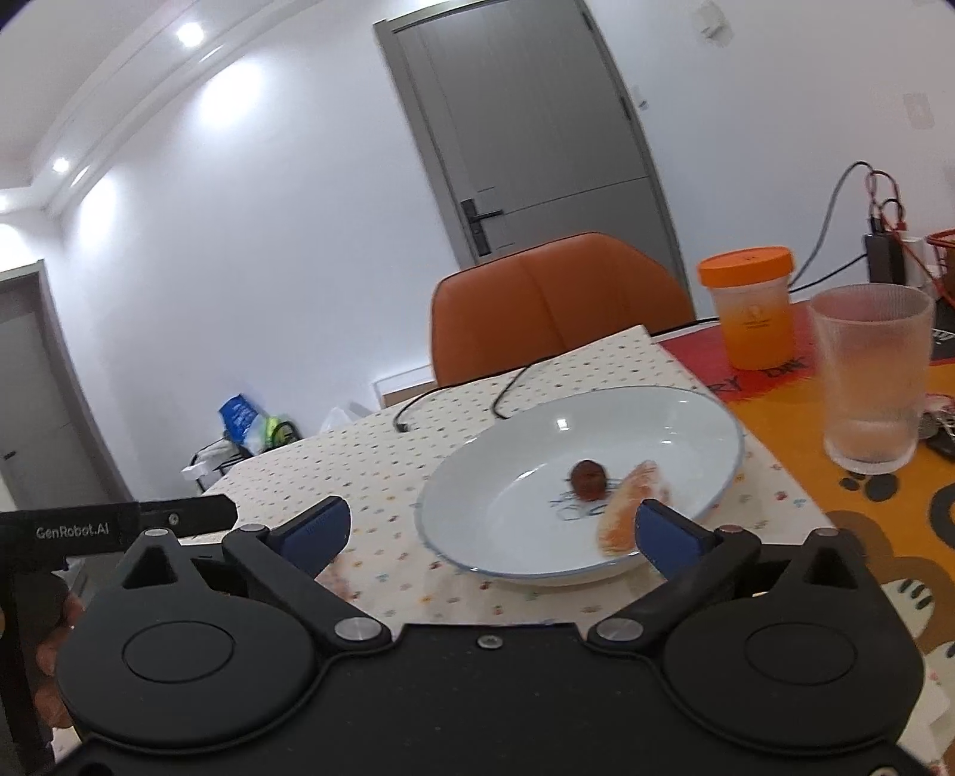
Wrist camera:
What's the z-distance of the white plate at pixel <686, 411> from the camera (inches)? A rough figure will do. 12 inches
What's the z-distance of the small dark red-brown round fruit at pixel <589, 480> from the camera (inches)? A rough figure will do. 11 inches
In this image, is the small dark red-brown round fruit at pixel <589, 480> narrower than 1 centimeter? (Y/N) N
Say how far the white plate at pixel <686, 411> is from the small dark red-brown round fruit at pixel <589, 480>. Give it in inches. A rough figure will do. 3 inches
